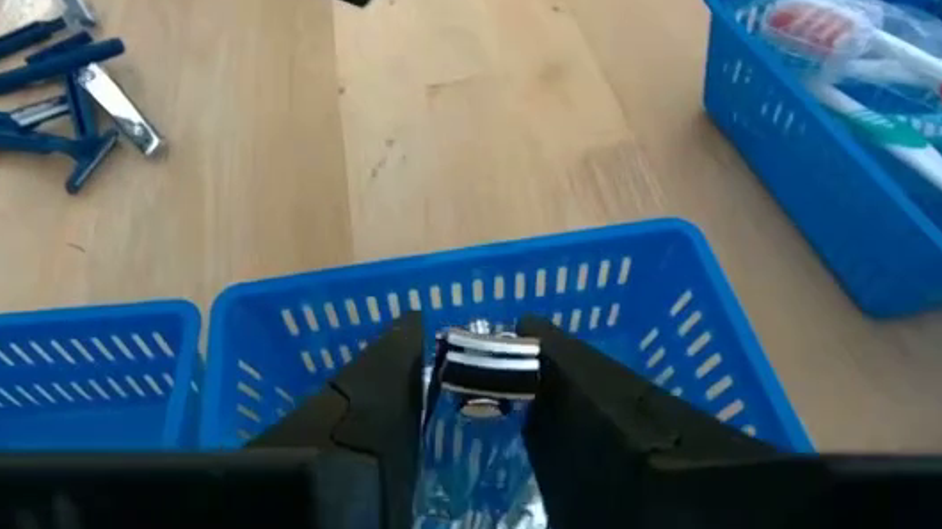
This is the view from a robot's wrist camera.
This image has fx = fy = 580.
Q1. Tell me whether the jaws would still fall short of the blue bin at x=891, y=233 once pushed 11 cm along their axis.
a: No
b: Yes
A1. a

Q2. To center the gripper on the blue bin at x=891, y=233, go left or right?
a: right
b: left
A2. a

